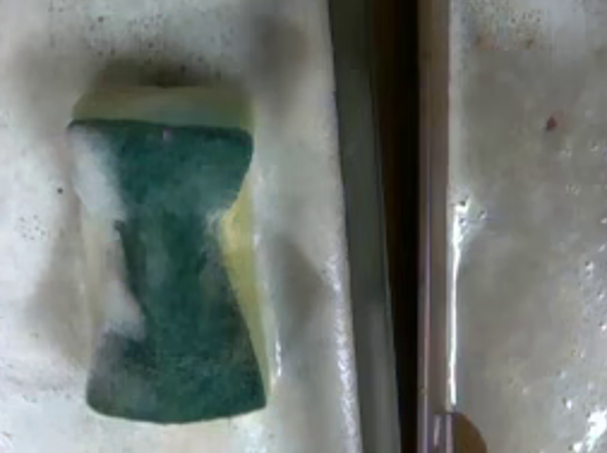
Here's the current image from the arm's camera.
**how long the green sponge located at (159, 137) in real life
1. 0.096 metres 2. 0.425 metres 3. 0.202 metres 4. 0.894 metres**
1.

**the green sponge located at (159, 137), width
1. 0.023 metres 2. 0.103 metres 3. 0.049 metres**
3.

